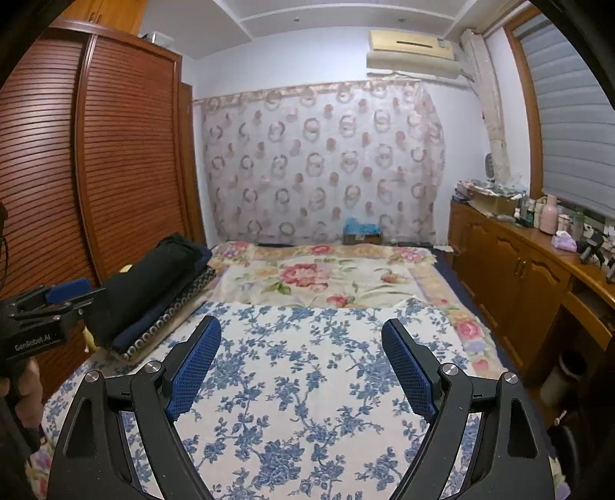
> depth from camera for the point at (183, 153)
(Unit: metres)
1.250 metres
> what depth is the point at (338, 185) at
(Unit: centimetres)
207.7 centimetres
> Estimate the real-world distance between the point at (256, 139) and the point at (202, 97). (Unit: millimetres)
842 millimetres
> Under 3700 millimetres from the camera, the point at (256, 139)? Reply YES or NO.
YES
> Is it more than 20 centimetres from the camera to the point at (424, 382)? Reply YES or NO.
NO
